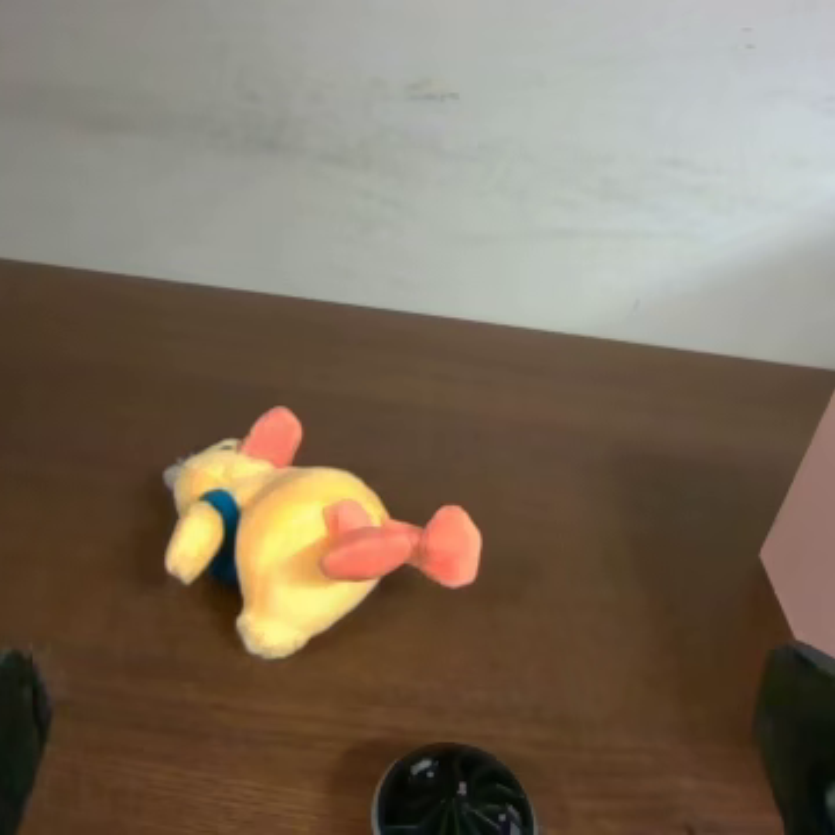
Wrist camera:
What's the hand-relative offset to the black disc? Right: 1.6 centimeters; down: 14.2 centimeters; forward: 9.4 centimeters
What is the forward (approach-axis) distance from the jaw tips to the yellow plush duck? About 17.9 centimeters
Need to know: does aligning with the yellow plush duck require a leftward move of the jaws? Yes
